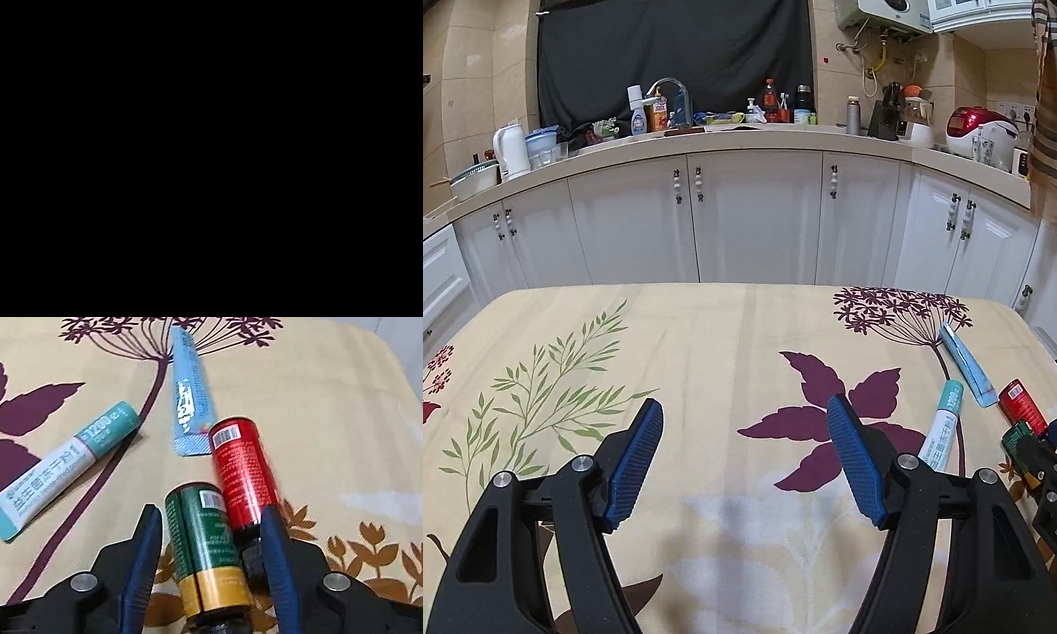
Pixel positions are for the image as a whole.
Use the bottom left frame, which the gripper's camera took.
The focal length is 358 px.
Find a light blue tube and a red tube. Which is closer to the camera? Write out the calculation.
Light blue tube: pixel (189, 395), depth ≈ 19.1 cm
Red tube: pixel (243, 473), depth ≈ 14.7 cm
Depths: 14.7 < 19.1
Closer to the camera: red tube
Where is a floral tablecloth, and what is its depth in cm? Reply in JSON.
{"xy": [356, 401], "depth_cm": 21.4}
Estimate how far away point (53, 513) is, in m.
0.146
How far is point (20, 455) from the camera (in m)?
0.167
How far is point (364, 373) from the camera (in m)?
0.237
